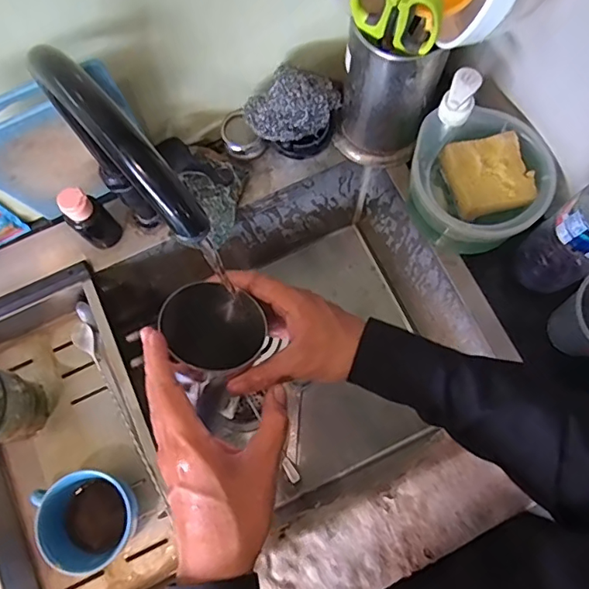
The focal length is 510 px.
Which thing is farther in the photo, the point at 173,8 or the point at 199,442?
the point at 173,8

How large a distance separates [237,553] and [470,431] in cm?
20.8

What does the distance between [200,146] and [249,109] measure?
3.35 inches

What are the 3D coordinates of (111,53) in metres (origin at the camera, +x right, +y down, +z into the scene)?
(-0.158, -0.207, 0.437)

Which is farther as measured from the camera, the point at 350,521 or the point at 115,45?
the point at 350,521

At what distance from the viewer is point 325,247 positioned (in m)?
0.78

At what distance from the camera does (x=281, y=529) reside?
520 mm

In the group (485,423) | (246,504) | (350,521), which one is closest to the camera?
(246,504)

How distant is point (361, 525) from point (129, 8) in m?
0.51

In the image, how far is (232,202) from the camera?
0.58m

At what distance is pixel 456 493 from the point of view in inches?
20.19

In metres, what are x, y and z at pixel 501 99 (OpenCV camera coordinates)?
(0.227, -0.215, 0.559)

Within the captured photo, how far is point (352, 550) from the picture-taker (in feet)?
1.65

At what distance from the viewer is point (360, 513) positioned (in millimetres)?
507

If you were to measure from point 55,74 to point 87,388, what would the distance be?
0.41m

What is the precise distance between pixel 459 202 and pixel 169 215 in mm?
350

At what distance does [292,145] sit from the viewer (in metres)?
0.57

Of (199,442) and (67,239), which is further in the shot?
(67,239)

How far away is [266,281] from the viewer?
17.01 inches

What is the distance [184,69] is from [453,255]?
1.124 feet

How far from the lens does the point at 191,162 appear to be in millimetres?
534

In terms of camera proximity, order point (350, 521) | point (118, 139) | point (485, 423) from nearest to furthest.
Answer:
1. point (118, 139)
2. point (485, 423)
3. point (350, 521)

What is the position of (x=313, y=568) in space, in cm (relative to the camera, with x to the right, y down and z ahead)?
(1.9, 26.9, 49.9)
